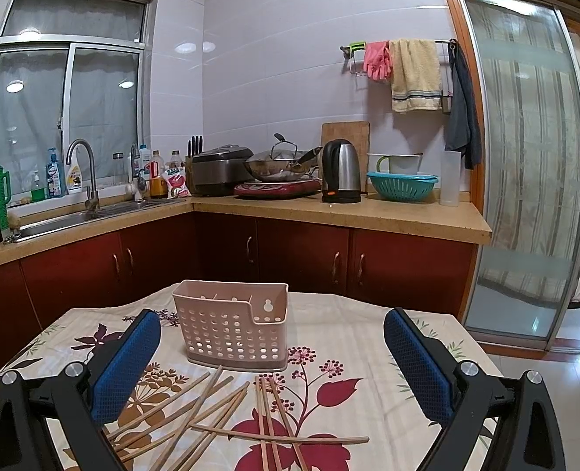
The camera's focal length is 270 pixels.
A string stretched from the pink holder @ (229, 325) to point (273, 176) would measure 84 centimeters.
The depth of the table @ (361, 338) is 51 centimeters.
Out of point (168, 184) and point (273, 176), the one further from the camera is point (168, 184).
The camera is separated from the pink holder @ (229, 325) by 40 centimeters.
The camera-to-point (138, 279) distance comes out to 94 centimeters.
